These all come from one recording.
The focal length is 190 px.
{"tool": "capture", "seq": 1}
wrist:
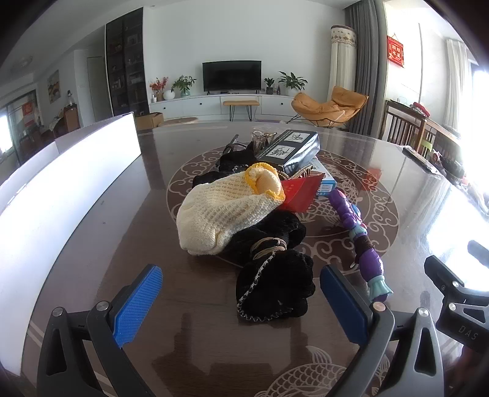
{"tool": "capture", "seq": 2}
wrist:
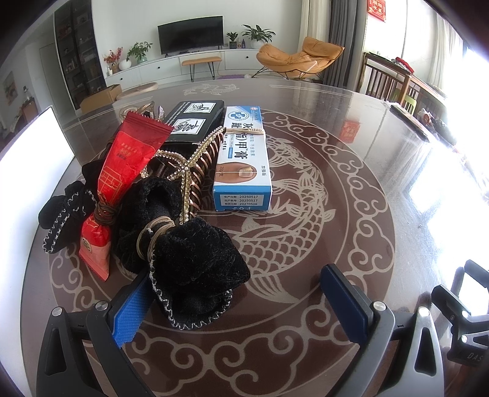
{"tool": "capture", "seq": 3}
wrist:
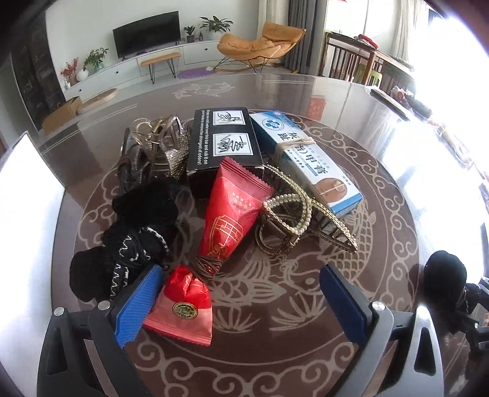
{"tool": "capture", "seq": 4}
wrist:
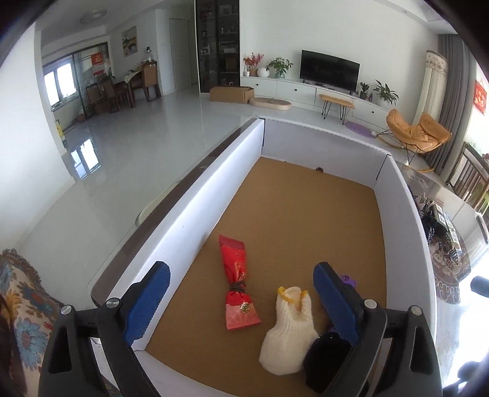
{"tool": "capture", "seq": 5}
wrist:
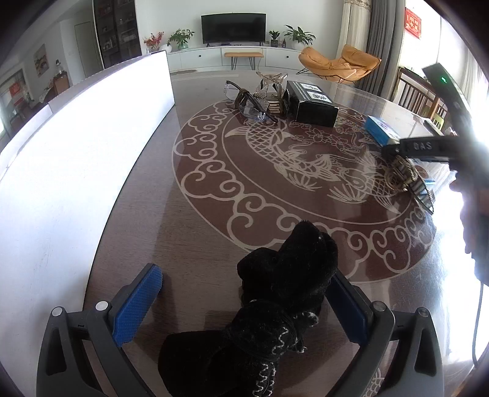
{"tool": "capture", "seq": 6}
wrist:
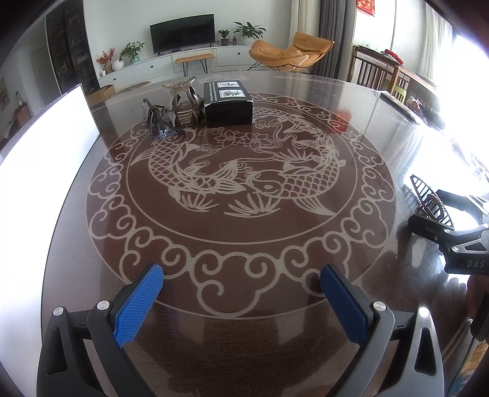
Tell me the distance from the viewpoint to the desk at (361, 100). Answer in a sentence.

The camera is separated from the desk at (361, 100) by 316 mm.

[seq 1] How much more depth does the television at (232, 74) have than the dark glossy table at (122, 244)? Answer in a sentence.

The television at (232, 74) is more remote from the camera than the dark glossy table at (122, 244) by 2000 mm.

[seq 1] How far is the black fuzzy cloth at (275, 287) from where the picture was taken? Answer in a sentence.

The black fuzzy cloth at (275, 287) sits 120 mm from the camera.

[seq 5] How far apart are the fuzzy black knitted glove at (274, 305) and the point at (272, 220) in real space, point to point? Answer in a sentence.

A string stretched from the fuzzy black knitted glove at (274, 305) to the point at (272, 220) would measure 73 mm.

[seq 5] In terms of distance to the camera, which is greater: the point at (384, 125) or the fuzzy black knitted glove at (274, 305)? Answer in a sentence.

Ranking the point at (384, 125) and the fuzzy black knitted glove at (274, 305) by depth, the farther comes out as the point at (384, 125).

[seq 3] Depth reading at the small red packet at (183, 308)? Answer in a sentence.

The small red packet at (183, 308) appears at a camera distance of 82 mm.

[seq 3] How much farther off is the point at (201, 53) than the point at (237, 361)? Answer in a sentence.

The point at (201, 53) sits deeper in the scene than the point at (237, 361), by 1576 mm.

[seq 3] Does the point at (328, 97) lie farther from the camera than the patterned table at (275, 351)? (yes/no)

Yes.

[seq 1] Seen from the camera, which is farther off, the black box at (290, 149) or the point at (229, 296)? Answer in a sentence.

Between the black box at (290, 149) and the point at (229, 296), the one lying at greater depth is the black box at (290, 149).

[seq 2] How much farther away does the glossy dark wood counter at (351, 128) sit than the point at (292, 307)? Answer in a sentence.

The glossy dark wood counter at (351, 128) is more remote from the camera than the point at (292, 307) by 114 mm.

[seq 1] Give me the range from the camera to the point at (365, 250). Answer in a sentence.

The camera is separated from the point at (365, 250) by 134 mm.

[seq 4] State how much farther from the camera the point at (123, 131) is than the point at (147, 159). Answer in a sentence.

Along the viewing axis, the point at (123, 131) lies beyond the point at (147, 159) by 538 mm.

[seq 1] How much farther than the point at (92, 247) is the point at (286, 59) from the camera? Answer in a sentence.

Compared with the point at (92, 247), the point at (286, 59) is farther from the lens by 1802 mm.

